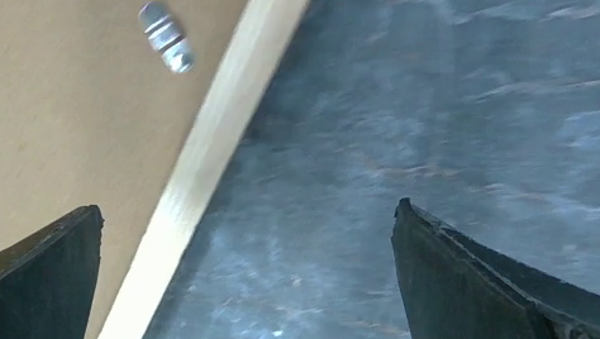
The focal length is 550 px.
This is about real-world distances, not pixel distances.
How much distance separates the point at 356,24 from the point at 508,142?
2.42 inches

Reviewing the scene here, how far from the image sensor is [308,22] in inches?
6.78

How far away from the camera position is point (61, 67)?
0.598 ft

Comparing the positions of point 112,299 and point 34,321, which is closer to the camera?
point 34,321

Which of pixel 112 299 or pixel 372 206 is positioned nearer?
pixel 372 206

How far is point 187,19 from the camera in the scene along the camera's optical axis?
0.174 metres

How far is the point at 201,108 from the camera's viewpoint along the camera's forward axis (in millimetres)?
184

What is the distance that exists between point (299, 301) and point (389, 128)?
0.073 m

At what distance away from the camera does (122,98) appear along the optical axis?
0.605 ft

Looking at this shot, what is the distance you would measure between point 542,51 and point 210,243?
0.416 feet

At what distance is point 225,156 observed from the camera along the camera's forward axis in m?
0.189

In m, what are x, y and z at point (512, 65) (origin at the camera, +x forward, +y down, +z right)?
(0.172, -0.032, 0.064)

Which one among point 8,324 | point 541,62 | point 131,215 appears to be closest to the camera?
point 8,324

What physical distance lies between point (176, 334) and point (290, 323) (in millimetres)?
46

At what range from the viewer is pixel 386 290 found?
0.660 ft

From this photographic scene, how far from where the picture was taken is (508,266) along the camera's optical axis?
103 mm

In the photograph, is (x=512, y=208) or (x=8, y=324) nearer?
(x=8, y=324)

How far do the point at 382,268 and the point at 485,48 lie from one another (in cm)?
8.2

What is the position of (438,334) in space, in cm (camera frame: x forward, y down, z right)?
(11.7, 3.4, 2.8)

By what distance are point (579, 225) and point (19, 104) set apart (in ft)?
0.644

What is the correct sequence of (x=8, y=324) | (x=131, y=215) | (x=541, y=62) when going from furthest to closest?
(x=131, y=215)
(x=541, y=62)
(x=8, y=324)

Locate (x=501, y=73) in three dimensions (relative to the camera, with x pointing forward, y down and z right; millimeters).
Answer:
(173, -30, 62)

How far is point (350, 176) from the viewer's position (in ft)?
0.617
